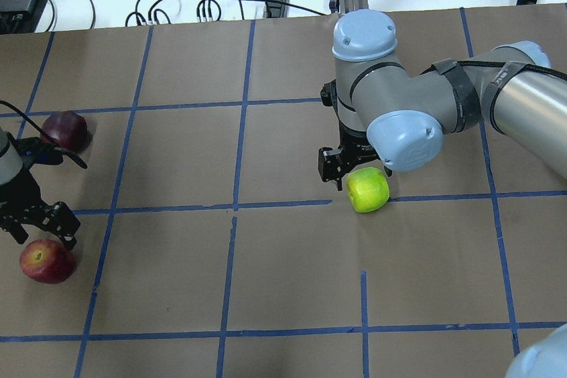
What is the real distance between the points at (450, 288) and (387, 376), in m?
0.182
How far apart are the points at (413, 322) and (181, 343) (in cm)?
39.5
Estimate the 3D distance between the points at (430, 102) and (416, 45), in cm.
57.4
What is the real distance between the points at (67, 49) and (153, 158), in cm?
40.2
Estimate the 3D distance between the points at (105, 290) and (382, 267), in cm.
49.5
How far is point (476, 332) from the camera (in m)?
0.773
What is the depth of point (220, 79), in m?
1.027
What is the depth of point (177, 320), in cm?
80.7
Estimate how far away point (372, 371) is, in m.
0.759
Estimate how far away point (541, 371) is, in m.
0.226
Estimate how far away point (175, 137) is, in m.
0.969
